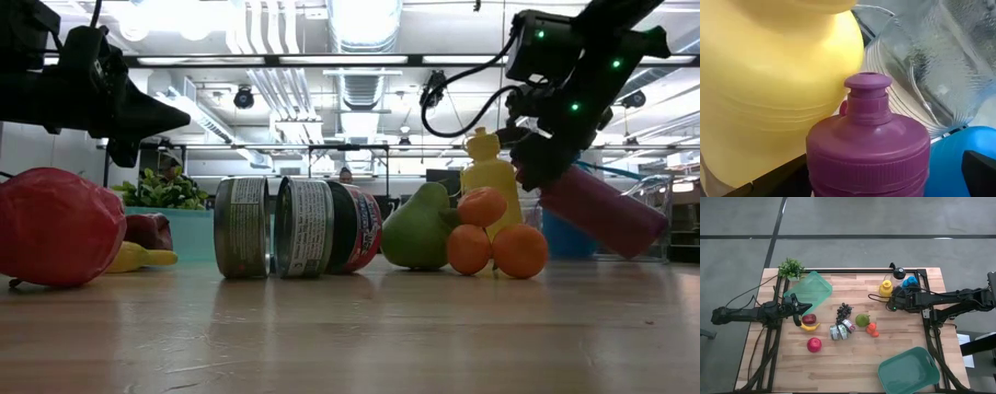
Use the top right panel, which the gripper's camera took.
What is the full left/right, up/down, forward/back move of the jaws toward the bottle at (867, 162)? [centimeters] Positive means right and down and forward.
(-1.2, -2.0, -3.3)
